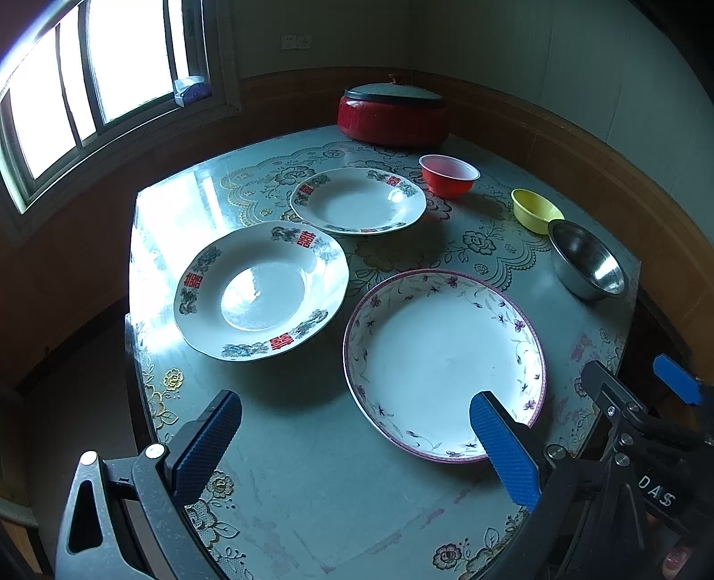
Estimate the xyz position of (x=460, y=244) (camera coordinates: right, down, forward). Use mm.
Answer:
(153, -98, 377)

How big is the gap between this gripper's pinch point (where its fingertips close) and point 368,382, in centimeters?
11.2

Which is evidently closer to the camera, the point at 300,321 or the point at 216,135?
the point at 300,321

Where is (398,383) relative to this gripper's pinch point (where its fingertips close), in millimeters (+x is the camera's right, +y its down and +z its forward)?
(39, 31, 112)

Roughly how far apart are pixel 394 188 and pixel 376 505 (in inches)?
16.95

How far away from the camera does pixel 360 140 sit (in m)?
0.612

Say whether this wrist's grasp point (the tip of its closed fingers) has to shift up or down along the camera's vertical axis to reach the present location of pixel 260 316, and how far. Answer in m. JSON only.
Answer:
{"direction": "up", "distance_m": 0.028}

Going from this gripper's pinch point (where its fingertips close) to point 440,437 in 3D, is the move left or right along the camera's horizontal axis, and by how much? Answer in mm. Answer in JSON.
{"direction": "right", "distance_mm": 72}

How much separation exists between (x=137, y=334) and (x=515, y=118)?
162.3cm

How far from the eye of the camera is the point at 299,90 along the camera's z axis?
1.029 m

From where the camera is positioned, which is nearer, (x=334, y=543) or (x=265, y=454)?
(x=334, y=543)

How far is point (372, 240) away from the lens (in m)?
0.375

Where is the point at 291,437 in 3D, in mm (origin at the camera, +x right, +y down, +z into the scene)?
(-56, 111, 218)

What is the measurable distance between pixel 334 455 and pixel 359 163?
1.810 feet

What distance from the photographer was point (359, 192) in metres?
0.430

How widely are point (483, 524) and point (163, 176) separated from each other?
4.952 feet

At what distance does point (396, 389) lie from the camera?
0.239 metres

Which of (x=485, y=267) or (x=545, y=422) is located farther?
(x=485, y=267)

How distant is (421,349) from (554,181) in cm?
133.0

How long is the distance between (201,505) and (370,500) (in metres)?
0.151

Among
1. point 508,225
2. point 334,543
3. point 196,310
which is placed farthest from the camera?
point 508,225

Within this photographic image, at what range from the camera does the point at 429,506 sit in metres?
0.182

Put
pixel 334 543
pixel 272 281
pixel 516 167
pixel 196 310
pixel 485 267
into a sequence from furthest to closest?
pixel 516 167 → pixel 485 267 → pixel 272 281 → pixel 196 310 → pixel 334 543

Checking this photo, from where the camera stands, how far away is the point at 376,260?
349mm

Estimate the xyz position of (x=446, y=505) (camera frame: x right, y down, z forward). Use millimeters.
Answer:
(76, 165, 181)

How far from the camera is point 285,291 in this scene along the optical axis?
29.9 centimetres

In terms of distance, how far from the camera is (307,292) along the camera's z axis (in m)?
0.296
